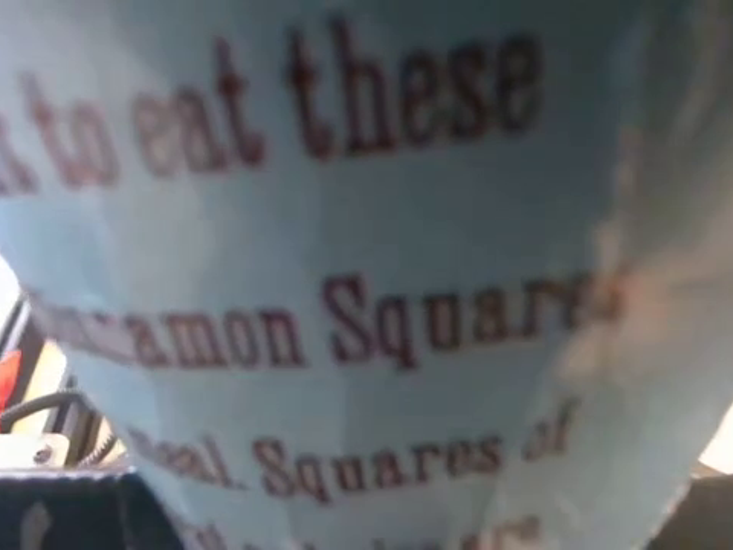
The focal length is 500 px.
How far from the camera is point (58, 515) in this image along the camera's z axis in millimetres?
34

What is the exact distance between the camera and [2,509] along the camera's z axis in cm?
3.4

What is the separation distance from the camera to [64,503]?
3.4 cm

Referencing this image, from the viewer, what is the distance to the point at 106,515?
36mm

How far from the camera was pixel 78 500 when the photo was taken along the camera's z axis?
34 mm

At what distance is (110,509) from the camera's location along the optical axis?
0.04 meters
